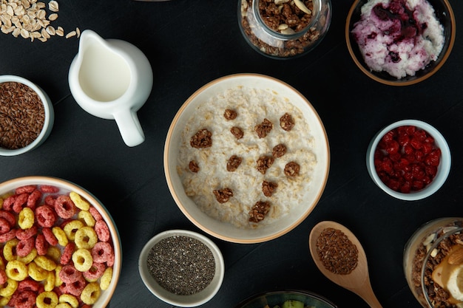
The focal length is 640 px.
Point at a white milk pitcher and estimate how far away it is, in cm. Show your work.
Location: (112, 83)
Opposite edges: (86, 29), (140, 143)
Span in pixels = √((140 - 86)² + (143 - 29)²) = 126 px
Actual span ≈ 11.3 cm
Depth = focal length × actual span / span in pixels = 640 × 11.3 / 126 = 57.4 cm
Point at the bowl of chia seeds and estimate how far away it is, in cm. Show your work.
Location: (182, 267)
Opposite edges: (140, 254), (222, 281)
Span in pixels = √((222 - 140)² + (281 - 254)²) = 86 px
Actual span ≈ 8.4 cm
Depth = focal length × actual span / span in pixels = 640 × 8.4 / 86 = 62.5 cm
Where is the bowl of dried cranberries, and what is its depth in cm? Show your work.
Location: (409, 159)
Opposite edges: (367, 153), (450, 166)
Span in pixels = √((450 - 367)² + (166 - 153)²) = 84 px
Actual span ≈ 8.0 cm
Depth = focal length × actual span / span in pixels = 640 × 8.0 / 84 = 61.0 cm
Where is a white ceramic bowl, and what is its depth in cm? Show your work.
Location: (229, 227)
Opposite edges: (240, 242), (254, 74)
Span in pixels = √((254 - 240)² + (242 - 74)²) = 169 px
Actual span ≈ 15.6 cm
Depth = focal length × actual span / span in pixels = 640 × 15.6 / 169 = 59.1 cm
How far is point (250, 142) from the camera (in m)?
0.60
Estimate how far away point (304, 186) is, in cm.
60.4
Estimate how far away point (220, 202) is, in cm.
59.7
